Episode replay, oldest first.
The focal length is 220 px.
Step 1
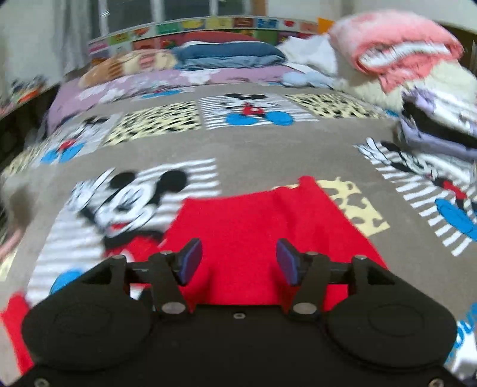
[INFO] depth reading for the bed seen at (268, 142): 44.5 centimetres
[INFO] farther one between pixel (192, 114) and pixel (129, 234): pixel (192, 114)
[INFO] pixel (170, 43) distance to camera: 117.1 centimetres
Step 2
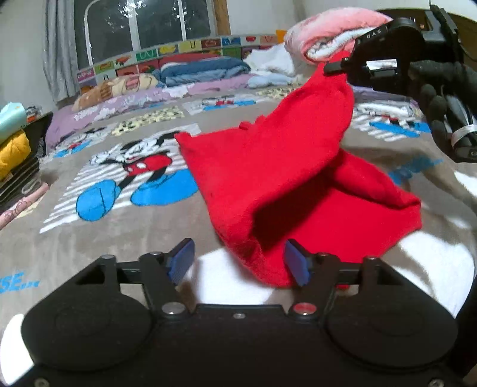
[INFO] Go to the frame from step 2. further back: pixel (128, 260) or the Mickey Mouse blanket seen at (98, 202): the Mickey Mouse blanket seen at (98, 202)
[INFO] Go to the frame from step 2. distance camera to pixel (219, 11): 136.7 centimetres
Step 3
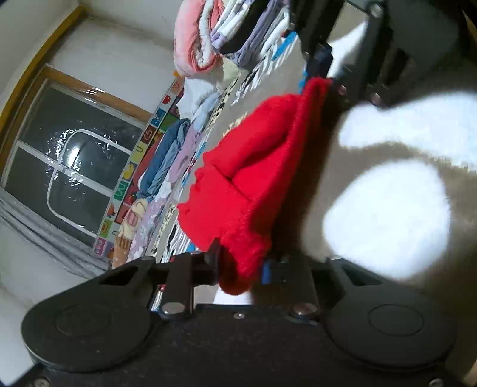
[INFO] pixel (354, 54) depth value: 14.1 centimetres
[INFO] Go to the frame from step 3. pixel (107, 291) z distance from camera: 5.9 centimetres
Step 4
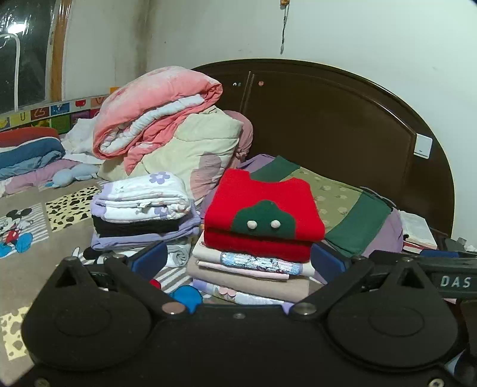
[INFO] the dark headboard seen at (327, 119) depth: 73.4 centimetres
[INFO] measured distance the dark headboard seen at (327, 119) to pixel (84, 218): 91.2 centimetres
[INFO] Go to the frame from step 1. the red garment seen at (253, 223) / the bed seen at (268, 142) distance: 23.2 centimetres
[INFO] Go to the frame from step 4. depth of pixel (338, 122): 71.2 centimetres
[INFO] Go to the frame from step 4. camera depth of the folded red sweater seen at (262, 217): 33.9 centimetres
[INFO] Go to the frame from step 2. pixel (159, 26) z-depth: 127.1 centimetres
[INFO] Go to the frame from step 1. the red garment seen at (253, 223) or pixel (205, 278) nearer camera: pixel (205, 278)
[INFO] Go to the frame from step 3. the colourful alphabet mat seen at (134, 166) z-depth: 162.7 centimetres
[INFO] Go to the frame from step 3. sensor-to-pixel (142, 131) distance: 170.9 centimetres
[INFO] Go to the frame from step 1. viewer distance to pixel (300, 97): 74.6 centimetres
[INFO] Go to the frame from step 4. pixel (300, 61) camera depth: 77.6 centimetres
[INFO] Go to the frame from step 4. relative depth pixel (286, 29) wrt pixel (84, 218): 19.1 centimetres
